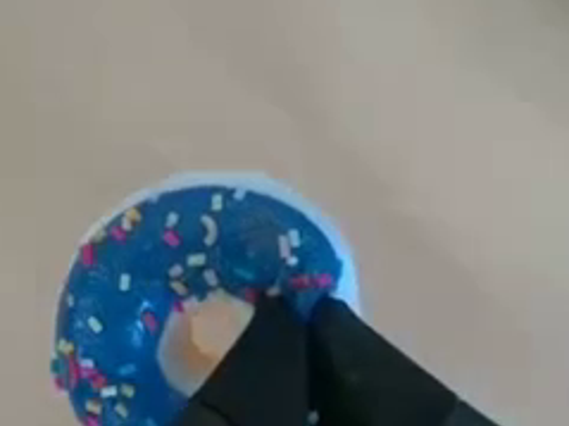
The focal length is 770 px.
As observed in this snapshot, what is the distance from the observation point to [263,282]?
0.114 meters

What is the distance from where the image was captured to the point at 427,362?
221mm

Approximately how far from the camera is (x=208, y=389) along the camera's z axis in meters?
0.078

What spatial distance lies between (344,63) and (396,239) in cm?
5.3

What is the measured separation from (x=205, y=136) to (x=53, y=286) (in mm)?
62

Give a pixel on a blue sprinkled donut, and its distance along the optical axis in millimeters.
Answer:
[177, 312], 118 millimeters

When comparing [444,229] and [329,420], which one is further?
[444,229]

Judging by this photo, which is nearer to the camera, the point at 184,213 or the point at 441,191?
the point at 184,213

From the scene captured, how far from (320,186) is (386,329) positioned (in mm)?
45

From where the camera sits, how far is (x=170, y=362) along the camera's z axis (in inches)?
4.63

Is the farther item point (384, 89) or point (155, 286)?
point (384, 89)

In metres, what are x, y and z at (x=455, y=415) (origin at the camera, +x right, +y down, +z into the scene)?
(0.016, 0.019, 0.073)

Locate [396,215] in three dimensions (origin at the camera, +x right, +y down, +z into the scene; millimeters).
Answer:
(31, 1, 224)

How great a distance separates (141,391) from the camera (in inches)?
4.60

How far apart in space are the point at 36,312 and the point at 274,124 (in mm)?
88

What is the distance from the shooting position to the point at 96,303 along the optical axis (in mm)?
119

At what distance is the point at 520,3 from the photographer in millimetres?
229

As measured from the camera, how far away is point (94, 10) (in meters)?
0.224
